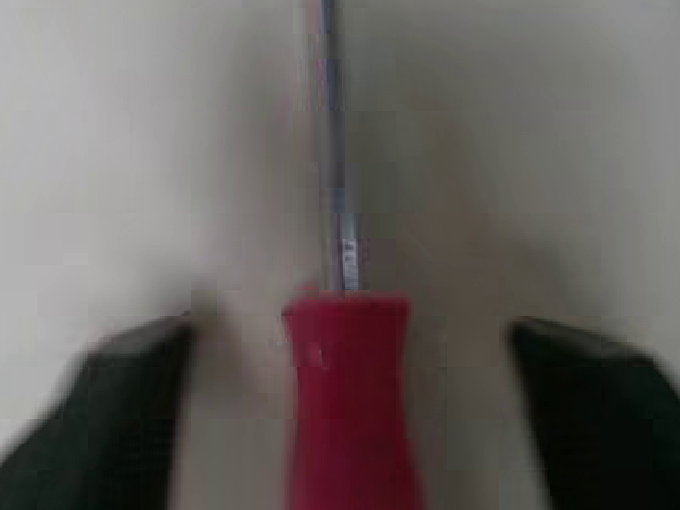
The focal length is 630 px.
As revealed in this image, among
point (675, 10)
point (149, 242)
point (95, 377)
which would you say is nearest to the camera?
point (95, 377)

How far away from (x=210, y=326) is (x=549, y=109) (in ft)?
0.224

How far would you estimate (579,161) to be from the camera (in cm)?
11.3

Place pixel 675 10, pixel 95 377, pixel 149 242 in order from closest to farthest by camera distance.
pixel 95 377
pixel 149 242
pixel 675 10

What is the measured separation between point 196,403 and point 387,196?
0.045 m

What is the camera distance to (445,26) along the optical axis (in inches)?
4.41

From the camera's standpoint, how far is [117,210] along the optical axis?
9.9 cm

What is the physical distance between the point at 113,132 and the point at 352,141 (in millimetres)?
39

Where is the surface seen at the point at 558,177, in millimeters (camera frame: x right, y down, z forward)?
(37, -13, 112)

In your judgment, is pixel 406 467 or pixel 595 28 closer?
pixel 406 467

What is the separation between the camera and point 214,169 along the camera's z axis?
0.102 m

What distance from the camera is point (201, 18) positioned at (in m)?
0.105

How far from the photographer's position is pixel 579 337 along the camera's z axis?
3.71 inches

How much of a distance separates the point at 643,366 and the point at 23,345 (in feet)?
0.281

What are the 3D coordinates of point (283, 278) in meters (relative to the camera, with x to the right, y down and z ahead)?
(-0.009, 0.004, 0.101)

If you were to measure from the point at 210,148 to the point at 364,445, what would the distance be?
2.06 inches

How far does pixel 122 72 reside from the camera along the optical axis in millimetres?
102

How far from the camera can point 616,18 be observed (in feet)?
0.385

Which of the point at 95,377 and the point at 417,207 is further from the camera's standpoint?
the point at 417,207

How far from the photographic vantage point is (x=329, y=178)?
10.2cm

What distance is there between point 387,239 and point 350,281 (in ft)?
0.035

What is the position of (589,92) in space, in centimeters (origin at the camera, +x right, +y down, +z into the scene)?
(4.3, -2.8, 11.5)
